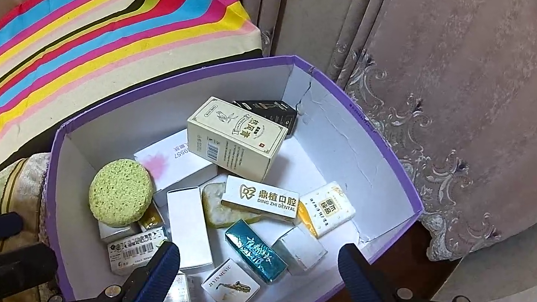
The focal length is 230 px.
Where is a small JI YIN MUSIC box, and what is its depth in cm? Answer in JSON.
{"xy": [230, 291], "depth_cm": 19.1}
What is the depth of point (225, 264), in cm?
20.2
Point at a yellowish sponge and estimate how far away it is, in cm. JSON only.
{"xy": [215, 209], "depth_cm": 24.2}
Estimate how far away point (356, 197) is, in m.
0.268
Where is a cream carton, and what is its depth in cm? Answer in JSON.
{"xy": [236, 137], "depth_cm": 22.4}
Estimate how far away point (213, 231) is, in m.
0.251
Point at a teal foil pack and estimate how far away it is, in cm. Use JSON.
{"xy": [256, 252], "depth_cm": 22.0}
